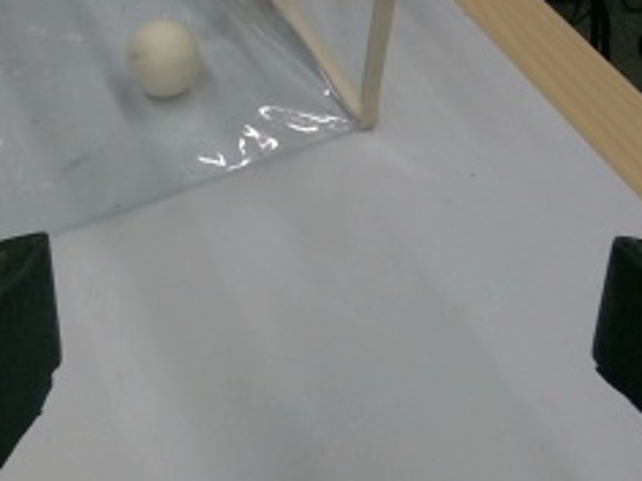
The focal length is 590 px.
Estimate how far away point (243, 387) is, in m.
0.25
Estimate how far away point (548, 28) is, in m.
0.44
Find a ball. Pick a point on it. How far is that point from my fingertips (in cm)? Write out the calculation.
Where the fingertips would meet: at (323, 256), depth ≈ 11.2 cm
Ball: at (164, 58), depth ≈ 33.2 cm
Ahead = object depth - fingertip depth = 33.2 - 11.2 = 22.0 cm
Right of the fingertips ≈ -7.2 cm
Down from the fingertips ≈ -9.8 cm
Distance = sqrt(ahead^2 + right^2 + down^2) = sqrt(22.0^2 + (-7.2)^2 + (-9.8)^2) = 25.1 cm
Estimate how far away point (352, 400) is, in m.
0.26
